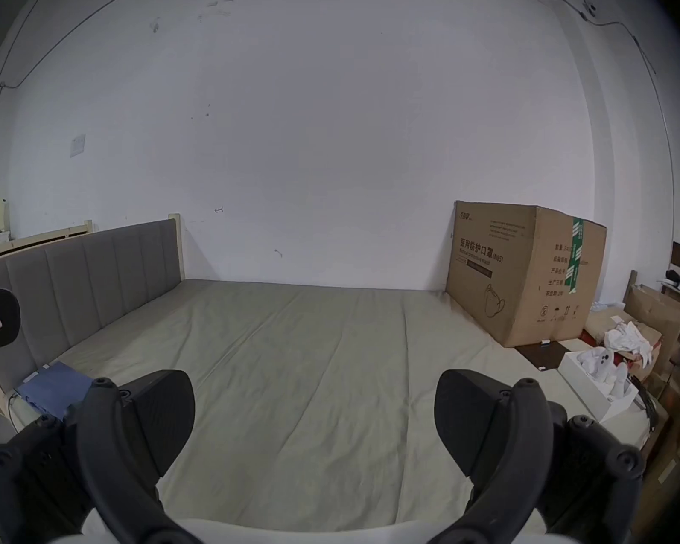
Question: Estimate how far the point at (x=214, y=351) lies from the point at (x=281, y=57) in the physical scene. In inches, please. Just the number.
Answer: 55.9

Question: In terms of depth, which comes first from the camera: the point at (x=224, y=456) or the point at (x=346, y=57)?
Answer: point at (x=224, y=456)

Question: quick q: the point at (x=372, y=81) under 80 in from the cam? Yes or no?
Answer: yes

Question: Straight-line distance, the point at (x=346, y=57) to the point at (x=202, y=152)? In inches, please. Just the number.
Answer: 36.6

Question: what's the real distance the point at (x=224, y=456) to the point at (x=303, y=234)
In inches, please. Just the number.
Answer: 40.6

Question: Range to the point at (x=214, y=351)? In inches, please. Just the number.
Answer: 24.6

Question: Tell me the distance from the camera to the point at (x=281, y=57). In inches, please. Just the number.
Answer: 36.5

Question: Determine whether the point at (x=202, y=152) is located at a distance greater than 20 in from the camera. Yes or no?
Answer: yes

